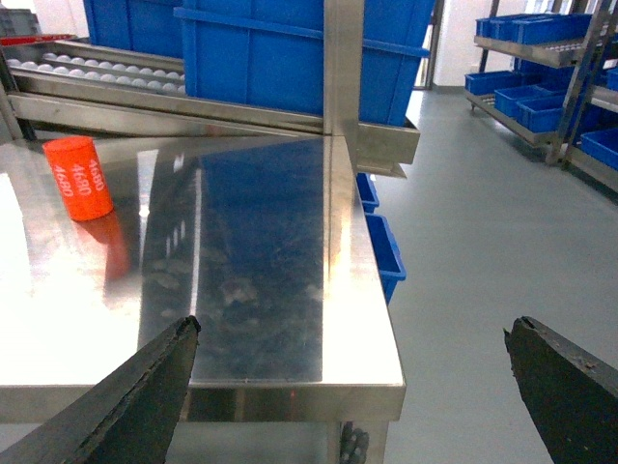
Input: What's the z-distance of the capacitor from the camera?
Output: 0.409 metres
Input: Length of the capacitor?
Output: 0.091 metres
